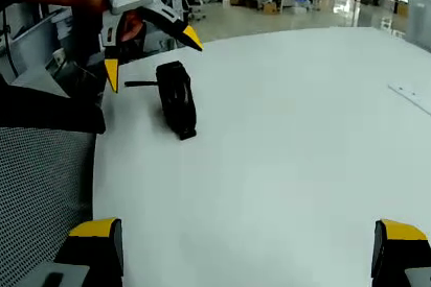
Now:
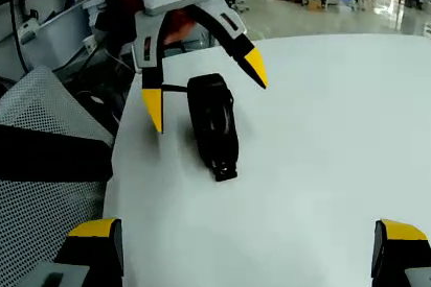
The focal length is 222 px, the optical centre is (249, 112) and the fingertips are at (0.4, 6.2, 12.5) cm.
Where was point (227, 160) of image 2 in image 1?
[188, 125]
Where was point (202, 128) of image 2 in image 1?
[168, 100]
